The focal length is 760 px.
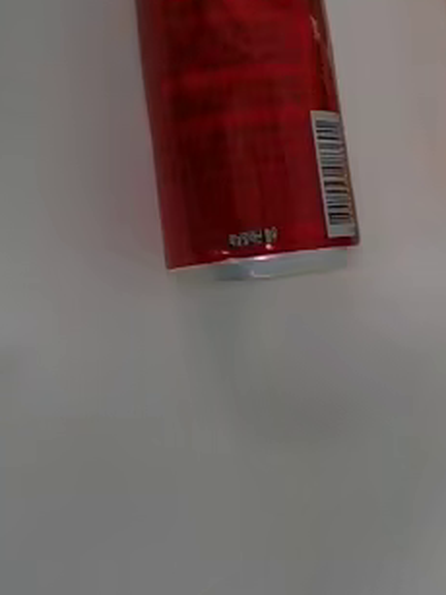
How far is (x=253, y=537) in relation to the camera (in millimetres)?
232

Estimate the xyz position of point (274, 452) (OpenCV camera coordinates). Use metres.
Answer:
(0.016, 0.046, 0.235)

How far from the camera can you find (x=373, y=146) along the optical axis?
0.249 meters

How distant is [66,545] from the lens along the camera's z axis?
21.6cm

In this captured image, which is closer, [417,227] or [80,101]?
[80,101]

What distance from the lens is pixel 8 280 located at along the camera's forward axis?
0.212 m

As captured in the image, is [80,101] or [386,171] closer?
[80,101]

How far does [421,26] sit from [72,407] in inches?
6.80

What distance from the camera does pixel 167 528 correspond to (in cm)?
22.4

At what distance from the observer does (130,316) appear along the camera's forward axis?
22.2 cm

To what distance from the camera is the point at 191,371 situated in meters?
0.228

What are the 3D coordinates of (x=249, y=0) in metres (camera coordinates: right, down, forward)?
(0.006, -0.073, 0.180)

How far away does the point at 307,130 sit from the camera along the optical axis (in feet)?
0.601

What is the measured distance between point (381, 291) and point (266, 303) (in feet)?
0.132

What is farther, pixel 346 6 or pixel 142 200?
pixel 346 6

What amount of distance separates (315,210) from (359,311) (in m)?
0.071

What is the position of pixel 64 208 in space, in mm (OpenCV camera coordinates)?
(-45, -26, 217)

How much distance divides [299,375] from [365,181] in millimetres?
67

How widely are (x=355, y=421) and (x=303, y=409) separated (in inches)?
0.72

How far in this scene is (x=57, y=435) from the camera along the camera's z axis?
21.5cm

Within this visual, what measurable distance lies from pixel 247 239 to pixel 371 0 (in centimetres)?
12.2
